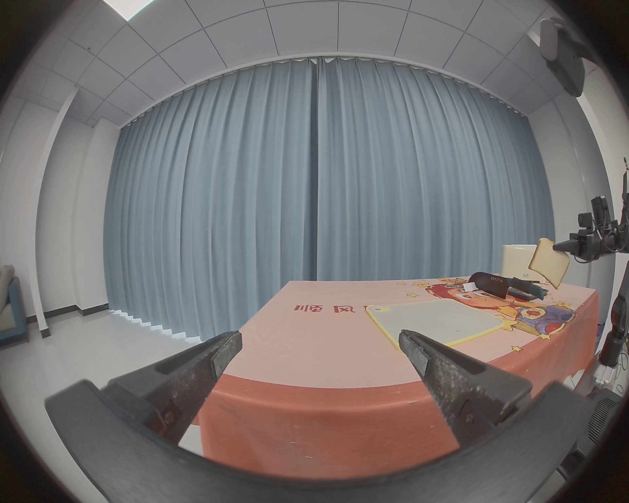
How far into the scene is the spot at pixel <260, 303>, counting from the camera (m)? Close to 1.239 m.
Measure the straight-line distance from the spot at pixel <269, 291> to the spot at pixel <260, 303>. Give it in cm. I get 12.4 cm.
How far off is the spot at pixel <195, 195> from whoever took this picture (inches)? Roughly 48.9 in from the viewpoint.
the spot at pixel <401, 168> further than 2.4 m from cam No.
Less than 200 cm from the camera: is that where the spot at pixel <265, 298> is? Yes.
